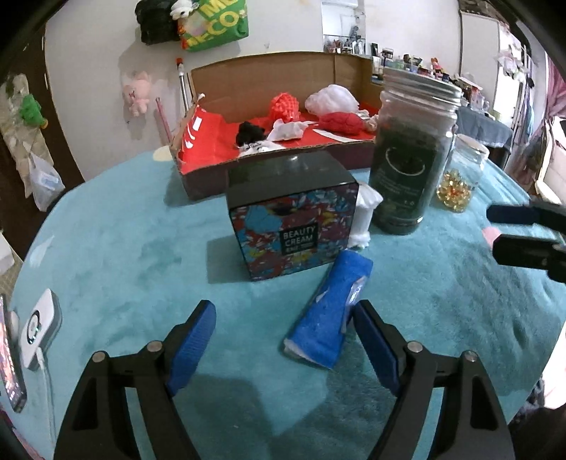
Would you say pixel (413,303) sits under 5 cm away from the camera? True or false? false
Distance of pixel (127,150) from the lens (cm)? 101.8 cm
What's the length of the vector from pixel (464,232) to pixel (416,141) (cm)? 12.1 cm
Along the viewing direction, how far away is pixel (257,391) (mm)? 97 mm
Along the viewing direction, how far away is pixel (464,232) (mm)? 159 mm
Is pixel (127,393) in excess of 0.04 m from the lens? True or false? true
